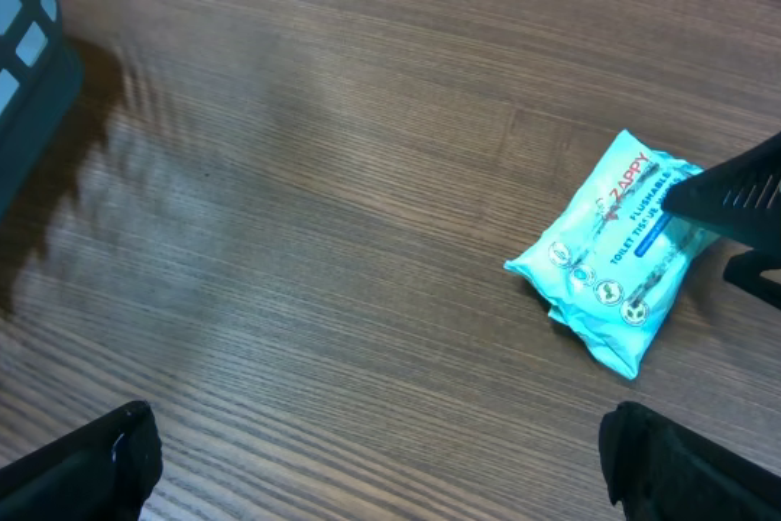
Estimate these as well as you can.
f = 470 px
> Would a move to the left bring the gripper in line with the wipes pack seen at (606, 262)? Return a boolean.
false
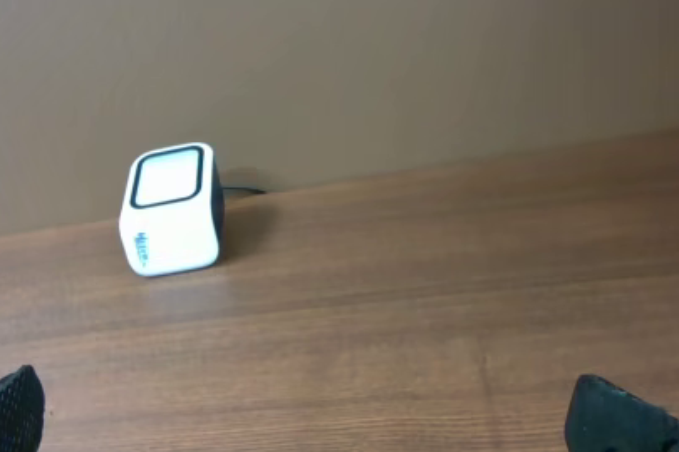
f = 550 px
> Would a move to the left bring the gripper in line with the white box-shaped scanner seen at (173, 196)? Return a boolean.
true
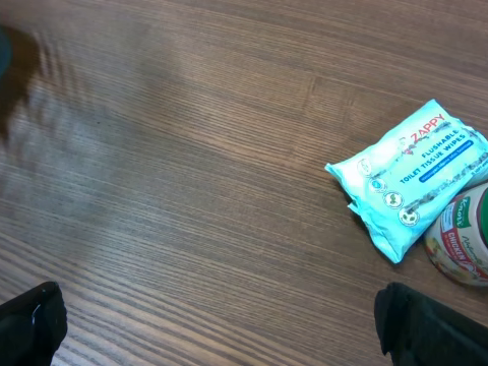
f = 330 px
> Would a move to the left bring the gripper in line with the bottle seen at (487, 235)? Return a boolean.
false
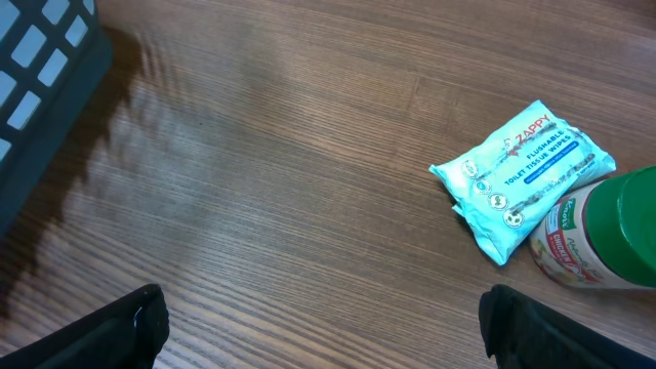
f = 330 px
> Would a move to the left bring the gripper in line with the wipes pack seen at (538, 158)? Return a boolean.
false
